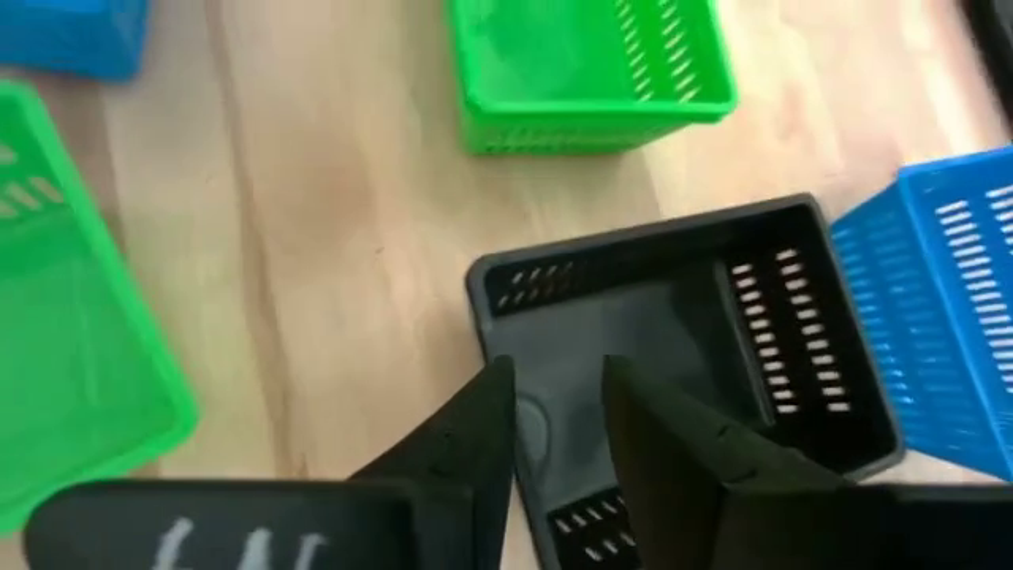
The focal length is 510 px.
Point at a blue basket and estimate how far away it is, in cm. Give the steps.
Pixel: (923, 243)
Edge pixels: (922, 165), (922, 450)
Size in pixels = 450 - 165 = 285 px
True size ~ 14.0 cm
Distance = focal length * true size / size in pixels = 510 * 14.0 / 285 = 25.1 cm
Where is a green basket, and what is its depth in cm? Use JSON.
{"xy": [589, 73], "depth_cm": 25.7}
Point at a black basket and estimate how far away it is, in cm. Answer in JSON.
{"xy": [705, 295], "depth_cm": 24.8}
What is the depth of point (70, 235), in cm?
18.1
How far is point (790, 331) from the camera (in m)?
0.227
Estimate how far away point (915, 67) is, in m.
0.336
